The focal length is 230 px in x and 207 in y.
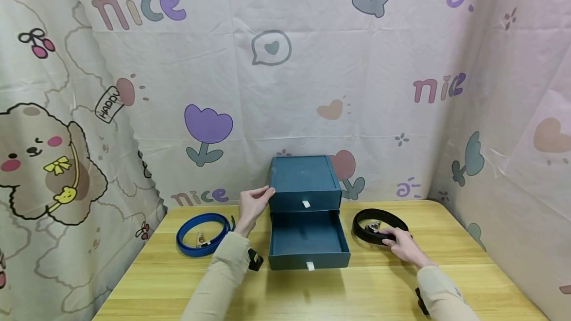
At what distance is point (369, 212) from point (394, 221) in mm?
77

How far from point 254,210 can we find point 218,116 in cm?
34.5

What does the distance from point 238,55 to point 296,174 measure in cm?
38.5

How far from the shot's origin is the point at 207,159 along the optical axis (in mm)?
743

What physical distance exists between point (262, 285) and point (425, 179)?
0.669 meters

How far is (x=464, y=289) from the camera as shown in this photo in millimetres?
532

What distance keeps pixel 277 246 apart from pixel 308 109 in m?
0.437

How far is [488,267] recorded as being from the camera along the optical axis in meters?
0.581

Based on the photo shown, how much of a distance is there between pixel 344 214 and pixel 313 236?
0.228 metres

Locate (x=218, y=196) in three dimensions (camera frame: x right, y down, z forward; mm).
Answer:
(-248, 148, 831)

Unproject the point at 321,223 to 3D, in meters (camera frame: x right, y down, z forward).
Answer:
(0.104, 0.202, 0.645)

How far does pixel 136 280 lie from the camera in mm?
592

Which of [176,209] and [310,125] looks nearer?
[310,125]

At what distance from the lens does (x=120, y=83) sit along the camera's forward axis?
605mm

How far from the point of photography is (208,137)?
701mm

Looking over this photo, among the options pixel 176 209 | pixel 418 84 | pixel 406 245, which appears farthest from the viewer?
pixel 176 209

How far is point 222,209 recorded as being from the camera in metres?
0.804

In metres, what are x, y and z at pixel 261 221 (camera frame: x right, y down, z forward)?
(-0.077, 0.221, 0.737)

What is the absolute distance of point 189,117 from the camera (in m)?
0.668

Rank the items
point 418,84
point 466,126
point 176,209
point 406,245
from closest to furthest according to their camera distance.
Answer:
point 406,245 → point 418,84 → point 466,126 → point 176,209

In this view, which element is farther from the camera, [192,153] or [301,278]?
[192,153]

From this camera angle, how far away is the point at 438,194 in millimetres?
886

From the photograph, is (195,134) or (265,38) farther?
(195,134)
